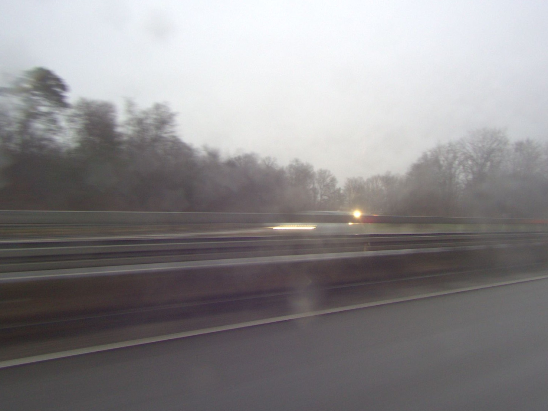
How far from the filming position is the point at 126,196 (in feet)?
19.5

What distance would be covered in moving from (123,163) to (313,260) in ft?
103

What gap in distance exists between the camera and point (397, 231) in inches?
416

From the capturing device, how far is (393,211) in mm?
9468

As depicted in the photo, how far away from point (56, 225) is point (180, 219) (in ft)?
6.21

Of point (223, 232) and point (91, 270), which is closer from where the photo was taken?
point (91, 270)

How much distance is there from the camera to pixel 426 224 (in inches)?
418

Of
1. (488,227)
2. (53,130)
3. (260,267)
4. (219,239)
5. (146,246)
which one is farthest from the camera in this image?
(53,130)

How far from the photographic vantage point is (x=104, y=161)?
1354 inches

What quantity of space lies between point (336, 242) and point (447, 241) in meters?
4.27

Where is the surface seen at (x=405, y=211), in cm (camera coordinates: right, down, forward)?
(360, 16, 1016)

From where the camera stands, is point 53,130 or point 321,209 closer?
point 321,209

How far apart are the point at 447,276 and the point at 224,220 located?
18.4ft

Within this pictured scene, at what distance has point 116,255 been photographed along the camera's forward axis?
18.6ft

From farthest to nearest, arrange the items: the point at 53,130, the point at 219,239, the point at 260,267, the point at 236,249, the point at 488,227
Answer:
1. the point at 53,130
2. the point at 488,227
3. the point at 260,267
4. the point at 219,239
5. the point at 236,249

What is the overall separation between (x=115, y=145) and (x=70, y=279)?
32.1 m

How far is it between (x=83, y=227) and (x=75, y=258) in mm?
509

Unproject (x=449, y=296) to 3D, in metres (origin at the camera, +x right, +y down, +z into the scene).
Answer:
(3.36, 1.68, 7.11)

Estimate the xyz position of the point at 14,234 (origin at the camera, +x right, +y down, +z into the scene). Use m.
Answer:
(-3.70, 0.40, 5.06)

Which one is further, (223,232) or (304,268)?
(304,268)

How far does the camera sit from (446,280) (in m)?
8.32

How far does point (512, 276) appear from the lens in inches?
351

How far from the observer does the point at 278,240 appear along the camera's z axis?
730cm
